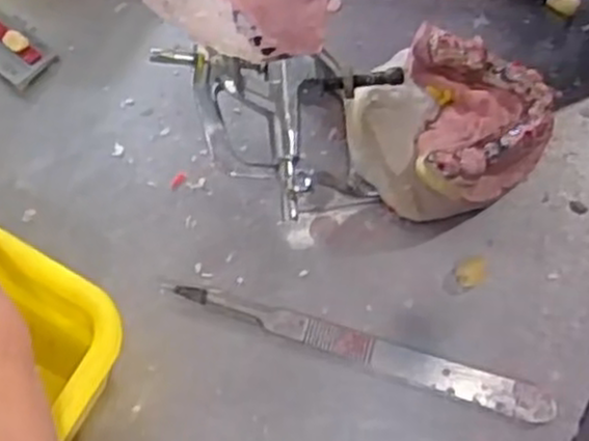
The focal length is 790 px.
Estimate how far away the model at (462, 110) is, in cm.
28.6
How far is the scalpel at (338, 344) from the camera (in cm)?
26.7
